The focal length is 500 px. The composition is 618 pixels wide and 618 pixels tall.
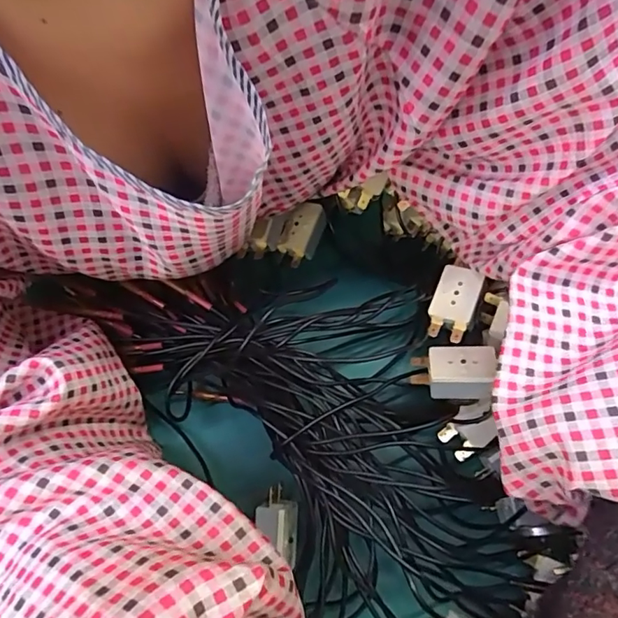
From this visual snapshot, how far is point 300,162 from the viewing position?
0.251 metres

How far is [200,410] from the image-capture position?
33.8 cm

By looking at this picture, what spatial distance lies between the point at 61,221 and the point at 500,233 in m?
0.236

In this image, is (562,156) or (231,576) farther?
(562,156)

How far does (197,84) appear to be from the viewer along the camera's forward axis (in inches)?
8.59

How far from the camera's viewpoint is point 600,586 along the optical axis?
19.5 cm

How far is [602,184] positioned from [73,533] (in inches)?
12.15

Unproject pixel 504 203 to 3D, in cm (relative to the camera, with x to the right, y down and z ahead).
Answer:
(10.3, -5.6, 26.4)

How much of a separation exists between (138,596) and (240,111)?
7.29 inches

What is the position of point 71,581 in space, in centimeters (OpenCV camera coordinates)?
(-8.7, 10.0, 18.3)

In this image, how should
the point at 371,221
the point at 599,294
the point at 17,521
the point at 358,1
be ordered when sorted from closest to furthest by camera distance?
the point at 358,1 → the point at 17,521 → the point at 599,294 → the point at 371,221

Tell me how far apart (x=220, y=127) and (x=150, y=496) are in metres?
0.168

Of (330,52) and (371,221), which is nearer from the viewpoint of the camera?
(330,52)

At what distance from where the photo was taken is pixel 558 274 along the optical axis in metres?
0.253

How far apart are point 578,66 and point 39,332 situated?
1.066ft

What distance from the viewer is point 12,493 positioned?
212mm

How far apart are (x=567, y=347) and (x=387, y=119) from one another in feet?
0.474

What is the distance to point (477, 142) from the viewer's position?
9.85 inches

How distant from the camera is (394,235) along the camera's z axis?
373 millimetres

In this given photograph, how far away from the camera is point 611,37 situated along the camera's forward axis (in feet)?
0.635

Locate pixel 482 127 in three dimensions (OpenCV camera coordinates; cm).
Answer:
(8.3, -8.7, 23.9)

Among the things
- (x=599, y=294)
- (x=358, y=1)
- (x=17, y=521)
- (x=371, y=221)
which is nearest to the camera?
(x=358, y=1)

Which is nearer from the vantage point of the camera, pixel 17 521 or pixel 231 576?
pixel 231 576
